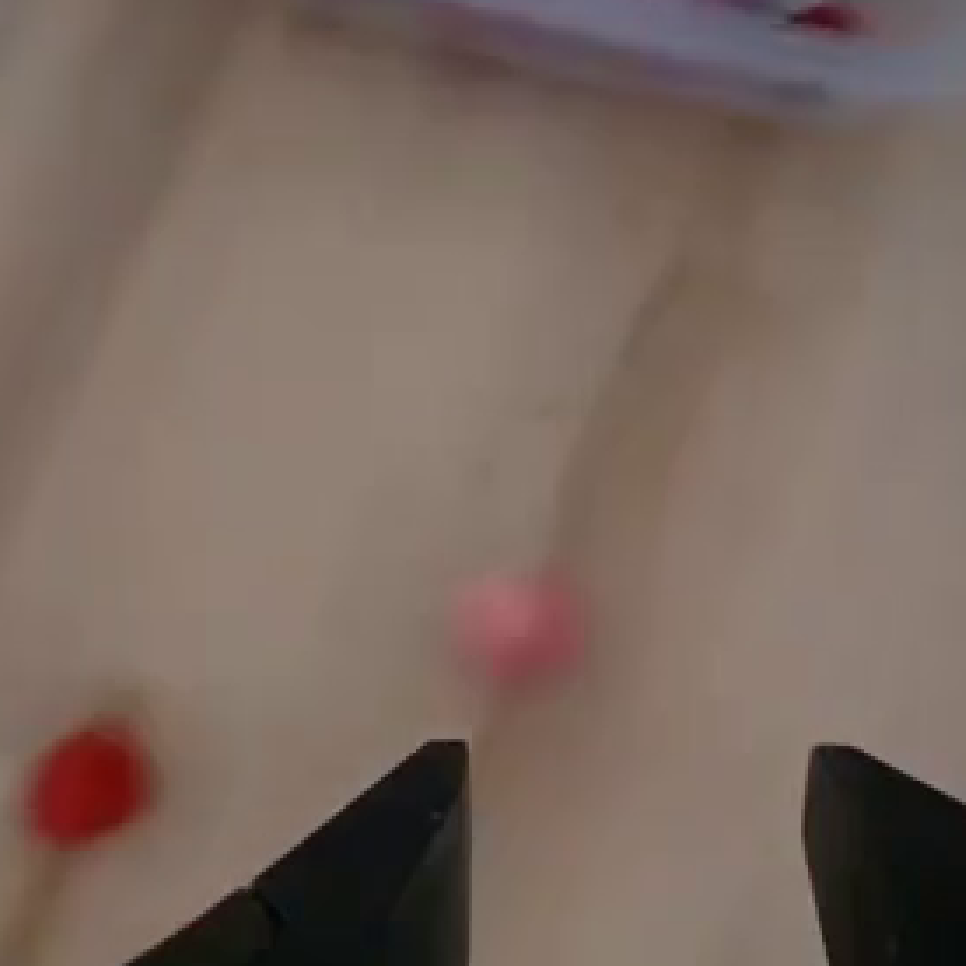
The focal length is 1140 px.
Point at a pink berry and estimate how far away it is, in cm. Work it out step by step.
Location: (516, 614)
Edges: (456, 631), (579, 631)
Size in pixels = 579 − 456 = 123 px
Real size ≈ 2.9 cm
Depth = focal length × real size / size in pixels = 1140 × 2.9 / 123 = 26.9 cm
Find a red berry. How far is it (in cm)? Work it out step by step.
Location: (96, 771)
Edges: (29, 812), (145, 754)
Size in pixels = √((145 − 29)² + (812 − 754)²) = 130 px
Real size ≈ 2.8 cm
Depth = focal length × real size / size in pixels = 1140 × 2.8 / 130 = 24.6 cm
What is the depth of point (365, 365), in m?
0.26
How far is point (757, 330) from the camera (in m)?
0.27
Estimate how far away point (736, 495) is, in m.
0.27
